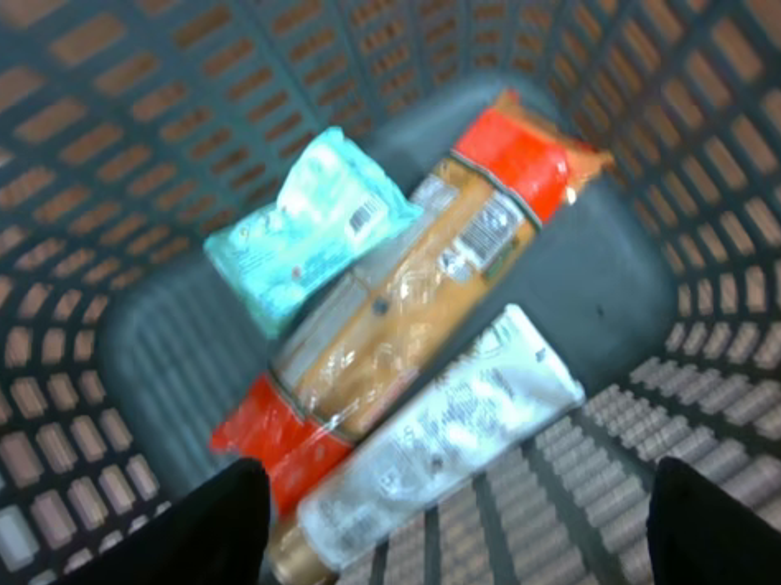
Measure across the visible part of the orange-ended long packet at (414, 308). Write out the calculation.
Actual size ≈ 7.2 cm
Edges: (361, 260), (447, 337)
Size in the image = √((447 − 361)² + (337 − 260)²) = 115 px
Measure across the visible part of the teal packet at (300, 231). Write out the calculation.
Actual size ≈ 12.4 cm
Edges: (232, 289), (379, 167)
Size in the image = √((379 − 232)² + (289 − 167)²) = 191 px
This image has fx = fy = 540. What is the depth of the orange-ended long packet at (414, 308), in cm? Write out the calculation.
Distance = focal length × actual size / size in the image = 540 × 7.2 / 115 = 33.8 cm
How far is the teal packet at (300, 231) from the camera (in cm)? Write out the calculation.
Distance = focal length × actual size / size in the image = 540 × 12.4 / 191 = 35.1 cm
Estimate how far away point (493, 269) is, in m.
0.341
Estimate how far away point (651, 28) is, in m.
0.244
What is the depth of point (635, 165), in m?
0.324
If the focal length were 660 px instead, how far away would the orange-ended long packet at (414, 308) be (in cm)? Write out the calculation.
Distance = focal length × actual size / size in the image = 660 × 7.2 / 115 = 41.3 cm
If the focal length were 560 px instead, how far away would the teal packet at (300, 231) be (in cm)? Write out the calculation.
Distance = focal length × actual size / size in the image = 560 × 12.4 / 191 = 36.4 cm
